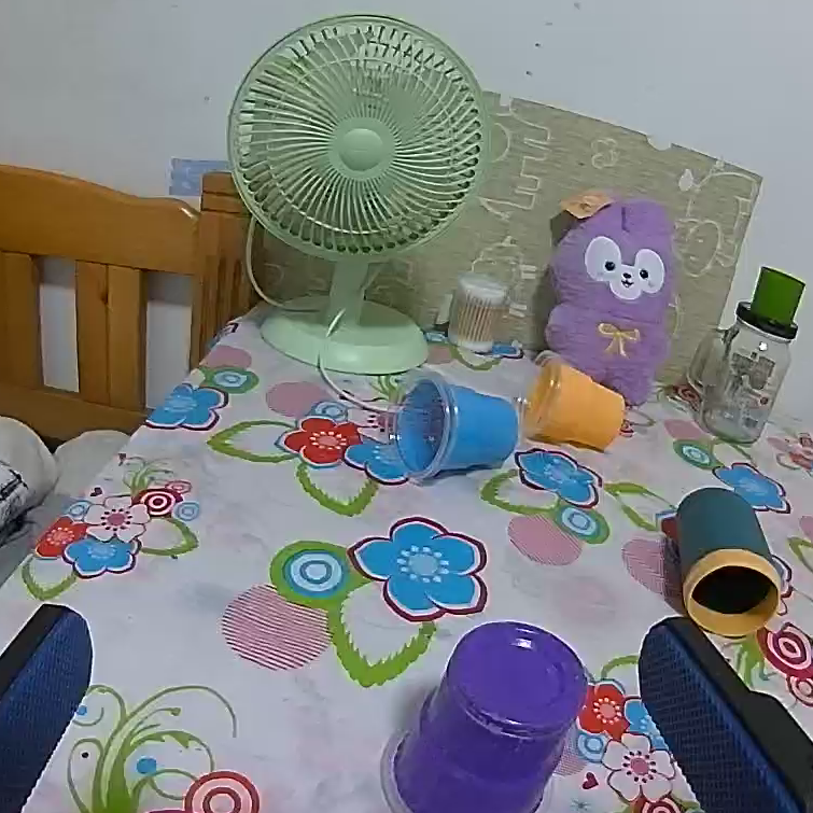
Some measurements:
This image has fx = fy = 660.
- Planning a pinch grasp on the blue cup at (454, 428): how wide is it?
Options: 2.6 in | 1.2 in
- 2.6 in
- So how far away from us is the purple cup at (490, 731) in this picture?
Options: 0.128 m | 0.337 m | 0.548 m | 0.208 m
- 0.208 m
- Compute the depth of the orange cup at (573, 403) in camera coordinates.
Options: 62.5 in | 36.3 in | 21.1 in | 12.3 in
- 21.1 in
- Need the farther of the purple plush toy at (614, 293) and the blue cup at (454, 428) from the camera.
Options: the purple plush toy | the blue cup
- the purple plush toy
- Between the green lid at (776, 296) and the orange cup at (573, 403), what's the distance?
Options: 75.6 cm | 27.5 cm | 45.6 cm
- 27.5 cm
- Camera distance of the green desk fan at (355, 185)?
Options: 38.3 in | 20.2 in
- 20.2 in
